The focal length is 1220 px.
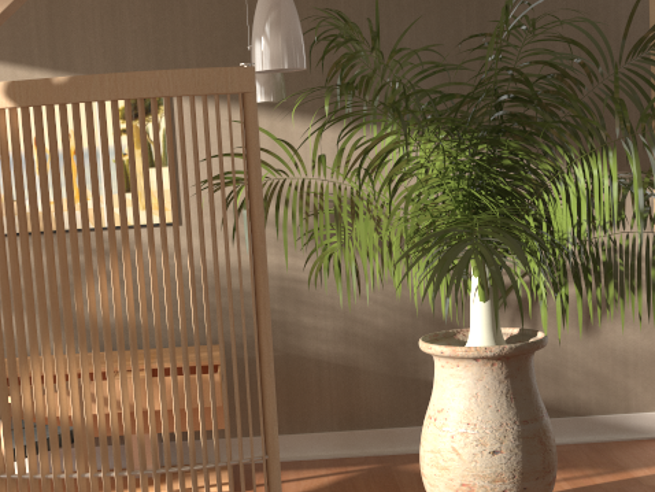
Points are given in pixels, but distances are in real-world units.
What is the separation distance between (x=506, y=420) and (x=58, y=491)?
2.44 meters

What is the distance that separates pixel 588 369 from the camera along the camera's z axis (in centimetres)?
594

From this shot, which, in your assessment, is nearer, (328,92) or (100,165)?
(328,92)

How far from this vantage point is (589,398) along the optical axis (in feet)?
19.5

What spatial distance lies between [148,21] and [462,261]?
2581mm

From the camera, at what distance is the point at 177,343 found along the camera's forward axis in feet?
19.0

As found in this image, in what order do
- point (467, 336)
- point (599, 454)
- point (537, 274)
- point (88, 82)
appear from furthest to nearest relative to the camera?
1. point (599, 454)
2. point (467, 336)
3. point (537, 274)
4. point (88, 82)

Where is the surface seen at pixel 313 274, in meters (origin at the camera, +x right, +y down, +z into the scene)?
(-0.07, 0.14, 5.82)

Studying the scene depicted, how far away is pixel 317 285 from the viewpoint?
5825mm

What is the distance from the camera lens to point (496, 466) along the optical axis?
176 inches

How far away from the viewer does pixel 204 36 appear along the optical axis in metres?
5.71

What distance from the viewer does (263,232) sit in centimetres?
241

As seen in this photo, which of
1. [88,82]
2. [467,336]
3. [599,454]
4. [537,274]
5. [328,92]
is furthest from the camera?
[599,454]

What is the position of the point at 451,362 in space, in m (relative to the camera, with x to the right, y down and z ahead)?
(0.46, 0.43, 4.56)

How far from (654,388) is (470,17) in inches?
77.7

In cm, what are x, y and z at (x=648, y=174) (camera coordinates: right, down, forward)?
(114, -25, 449)

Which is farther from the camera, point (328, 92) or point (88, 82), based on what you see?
point (328, 92)

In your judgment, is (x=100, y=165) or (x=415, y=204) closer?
(x=415, y=204)

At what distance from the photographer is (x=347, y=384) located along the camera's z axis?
5871mm

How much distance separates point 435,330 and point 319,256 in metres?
0.74

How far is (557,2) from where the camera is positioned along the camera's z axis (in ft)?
19.0

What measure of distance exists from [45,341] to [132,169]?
381 mm

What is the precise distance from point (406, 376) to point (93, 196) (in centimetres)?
373
